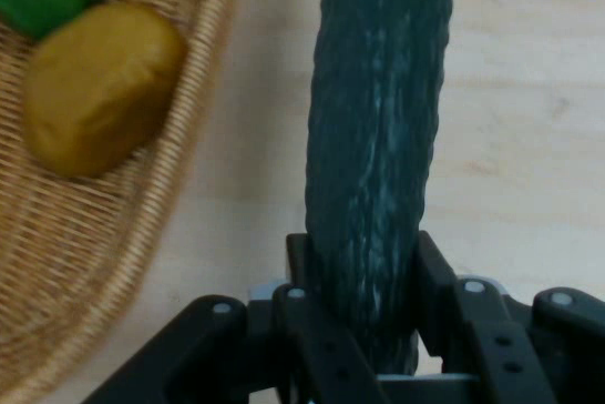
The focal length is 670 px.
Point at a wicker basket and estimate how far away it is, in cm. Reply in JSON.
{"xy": [32, 259], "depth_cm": 35.9}
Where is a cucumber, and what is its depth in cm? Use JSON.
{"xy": [387, 0], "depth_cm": 16.2}
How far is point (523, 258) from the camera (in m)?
0.32
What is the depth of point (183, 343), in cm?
13.1
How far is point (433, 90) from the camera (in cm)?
16.8
